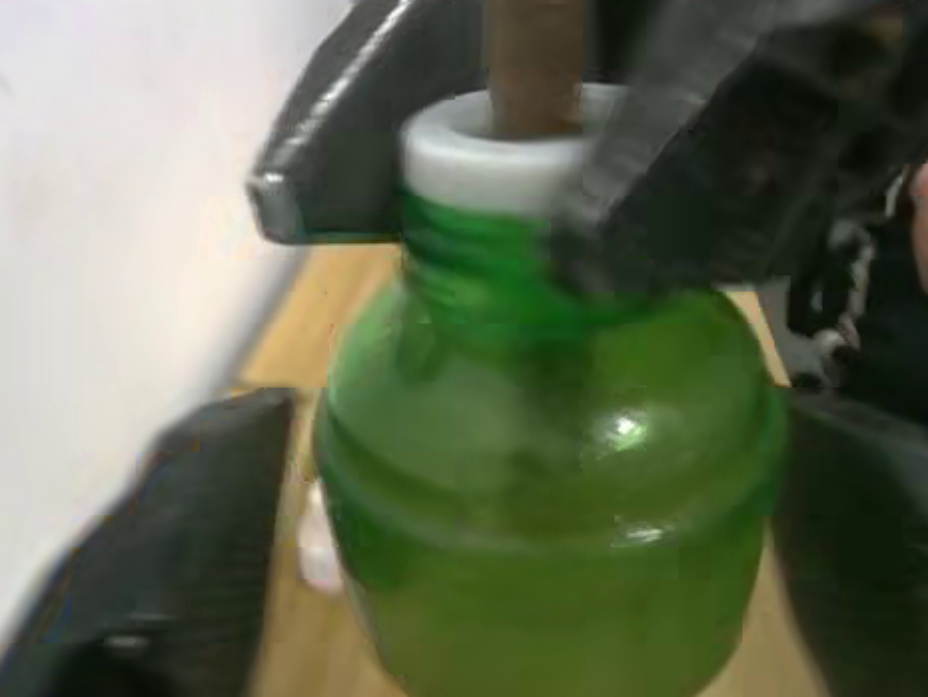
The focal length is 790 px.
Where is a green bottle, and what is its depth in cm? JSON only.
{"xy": [549, 466], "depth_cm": 6.9}
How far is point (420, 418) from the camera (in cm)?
7.2
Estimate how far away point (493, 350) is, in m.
0.067
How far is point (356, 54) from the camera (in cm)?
7.0
